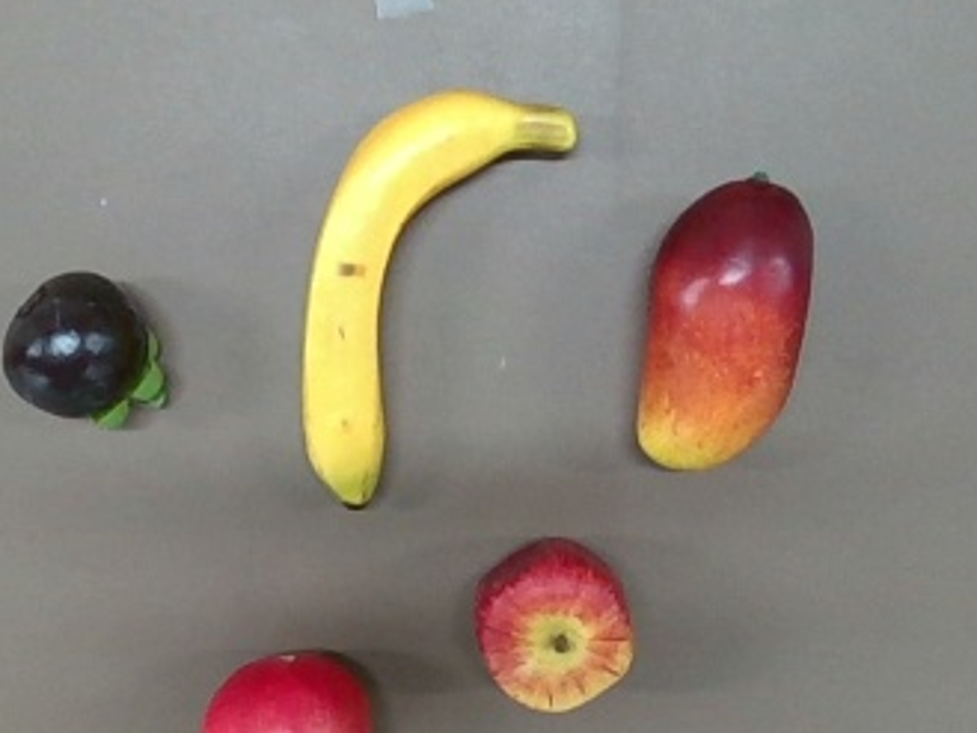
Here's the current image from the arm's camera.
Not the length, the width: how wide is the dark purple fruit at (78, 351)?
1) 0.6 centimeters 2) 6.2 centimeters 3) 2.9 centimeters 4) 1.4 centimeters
2) 6.2 centimeters
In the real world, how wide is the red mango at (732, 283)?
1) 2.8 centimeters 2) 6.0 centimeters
2) 6.0 centimeters
